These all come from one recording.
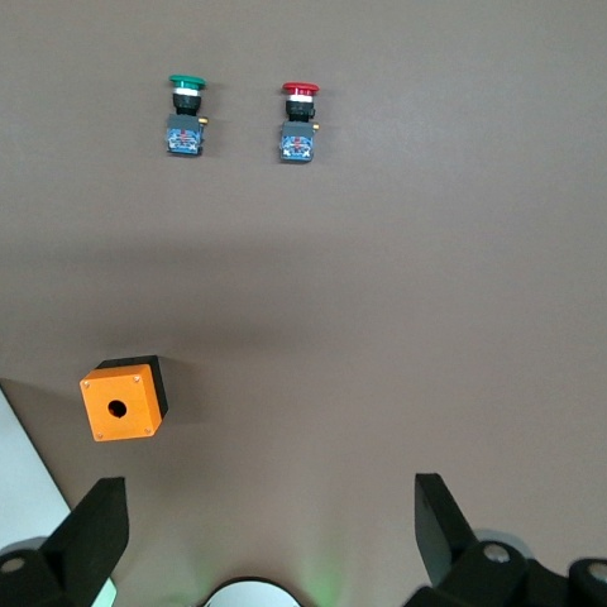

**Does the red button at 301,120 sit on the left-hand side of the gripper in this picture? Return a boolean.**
False

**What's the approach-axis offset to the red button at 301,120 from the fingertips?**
Approximately 380 mm

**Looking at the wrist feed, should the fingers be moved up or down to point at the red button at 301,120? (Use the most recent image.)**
Up

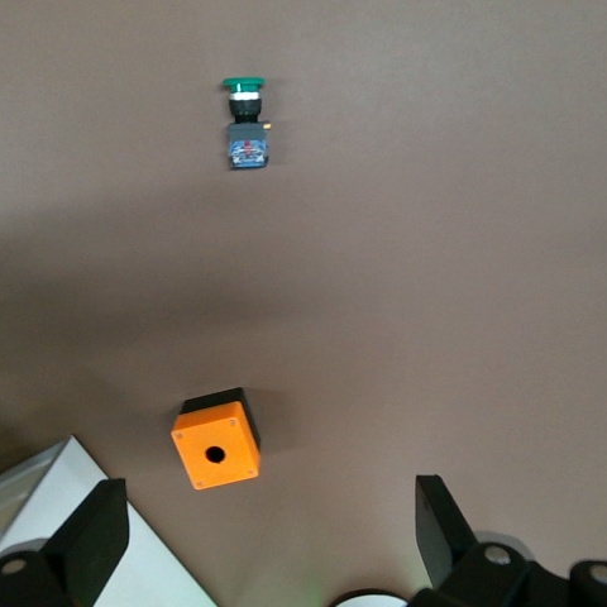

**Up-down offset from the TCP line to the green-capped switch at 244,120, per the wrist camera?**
Up: 194 mm

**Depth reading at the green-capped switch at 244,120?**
Approximately 445 mm

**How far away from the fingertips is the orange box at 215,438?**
Approximately 362 mm

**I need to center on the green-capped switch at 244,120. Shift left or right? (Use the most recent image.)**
Left

